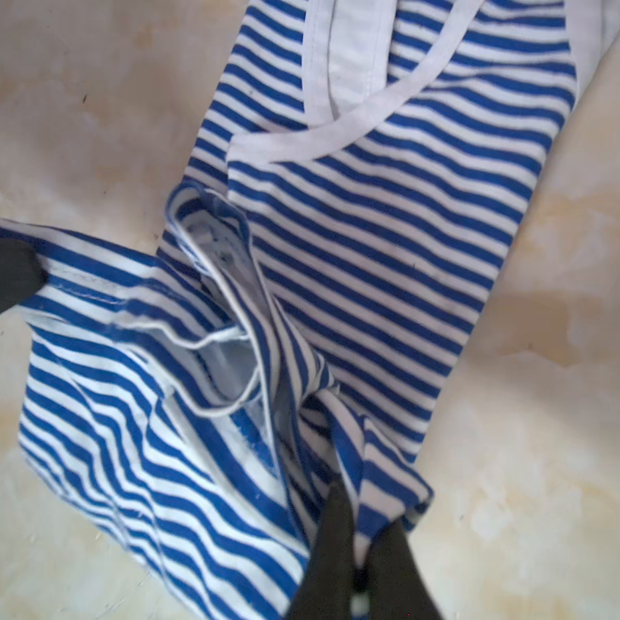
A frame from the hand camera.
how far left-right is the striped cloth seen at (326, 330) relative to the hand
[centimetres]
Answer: 1.2 cm left
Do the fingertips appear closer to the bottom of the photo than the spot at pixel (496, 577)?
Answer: no
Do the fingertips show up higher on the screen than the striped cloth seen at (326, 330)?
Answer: no
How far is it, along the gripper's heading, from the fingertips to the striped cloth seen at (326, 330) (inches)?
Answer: around 2.9 in
